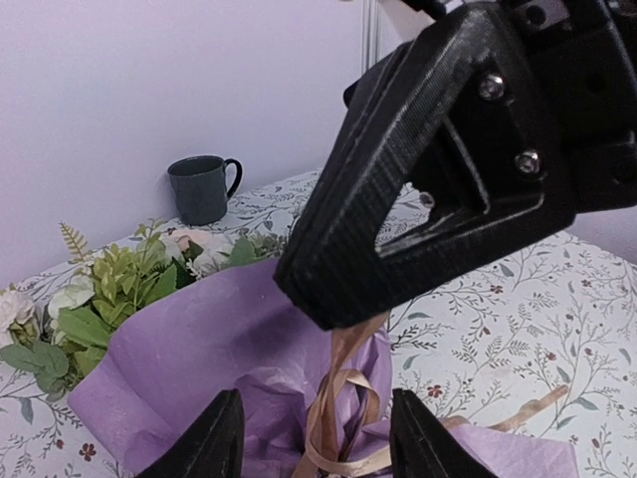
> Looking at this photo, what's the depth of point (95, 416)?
Seen from the camera, point (95, 416) lies at a depth of 0.18 meters.
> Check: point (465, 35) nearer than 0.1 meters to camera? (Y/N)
Y.
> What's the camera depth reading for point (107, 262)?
Point (107, 262) appears at a camera distance of 0.26 meters.
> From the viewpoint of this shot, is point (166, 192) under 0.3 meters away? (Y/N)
N.
